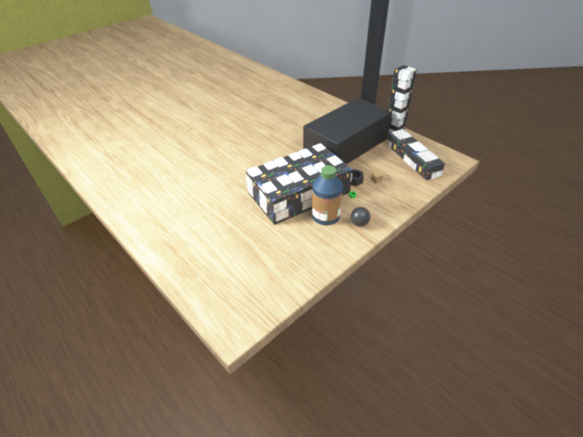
- Determine whether the box @ (x=349, y=130) is positioned at a distance of less than 20 inches from the camera. Answer yes or no.
- No.
- I'd like to know the distance between the bottle @ (x=326, y=197) and the box @ (x=349, y=130).
- About 10.4 inches.
- If I'm looking through this camera, how far away is the bottle @ (x=326, y=197)?
- About 31.7 inches.
- When you look at this picture and think about how far things are from the camera, which would you say is nearer, the point at (x=449, y=143) or the point at (x=377, y=134)?
- The point at (x=377, y=134).
- Between the point at (x=498, y=197) and the point at (x=129, y=267), which is at greater depth?
- The point at (x=498, y=197).
- Which has the larger depth value, the point at (x=60, y=194) or the point at (x=312, y=153)?
- The point at (x=60, y=194).
